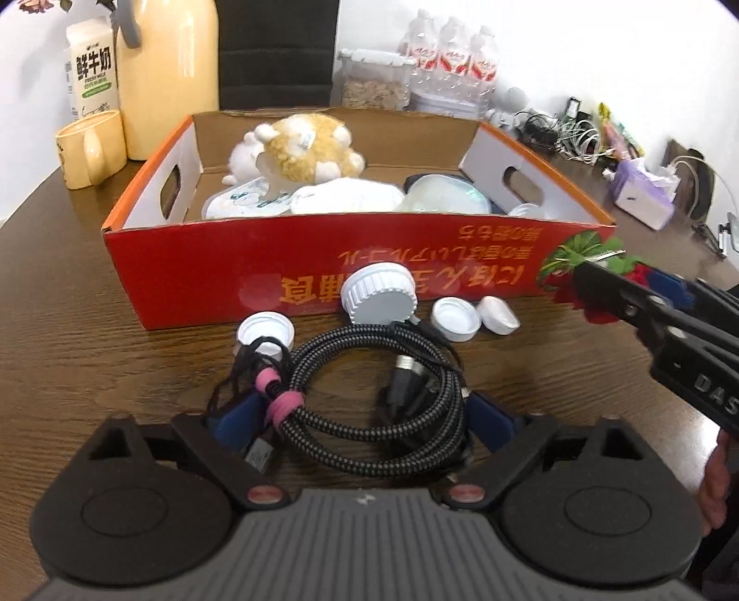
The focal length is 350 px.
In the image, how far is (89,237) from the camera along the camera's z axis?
0.235 m

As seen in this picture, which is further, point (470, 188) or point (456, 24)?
point (456, 24)

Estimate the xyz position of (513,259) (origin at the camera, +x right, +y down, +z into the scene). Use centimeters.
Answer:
(9.2, -3.2, 20.3)

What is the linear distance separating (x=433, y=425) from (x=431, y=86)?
2.004 ft

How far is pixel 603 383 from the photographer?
0.630ft

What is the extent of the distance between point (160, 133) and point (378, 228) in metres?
0.358

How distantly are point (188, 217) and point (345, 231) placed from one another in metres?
0.182

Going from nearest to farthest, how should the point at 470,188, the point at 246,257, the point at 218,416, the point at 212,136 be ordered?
the point at 218,416 → the point at 246,257 → the point at 470,188 → the point at 212,136

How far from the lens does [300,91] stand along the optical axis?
454mm

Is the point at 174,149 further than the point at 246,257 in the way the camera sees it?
Yes

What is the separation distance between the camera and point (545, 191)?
274 millimetres

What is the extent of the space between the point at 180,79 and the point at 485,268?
15.70 inches

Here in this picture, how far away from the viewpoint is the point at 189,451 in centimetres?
7.4

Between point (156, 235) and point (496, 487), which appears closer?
point (496, 487)

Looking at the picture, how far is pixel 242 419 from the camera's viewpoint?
4.64 inches

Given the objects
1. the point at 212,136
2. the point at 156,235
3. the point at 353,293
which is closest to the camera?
the point at 156,235

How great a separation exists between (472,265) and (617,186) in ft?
1.655

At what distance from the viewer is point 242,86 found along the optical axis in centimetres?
43.0

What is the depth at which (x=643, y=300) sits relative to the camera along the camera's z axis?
0.116 metres

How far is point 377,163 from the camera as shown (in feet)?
1.221

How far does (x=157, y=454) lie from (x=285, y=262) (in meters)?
0.108

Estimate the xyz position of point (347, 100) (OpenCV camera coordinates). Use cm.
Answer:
(-3.2, -33.0, 47.5)

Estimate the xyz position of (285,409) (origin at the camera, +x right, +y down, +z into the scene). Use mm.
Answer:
(-32, 39, 128)
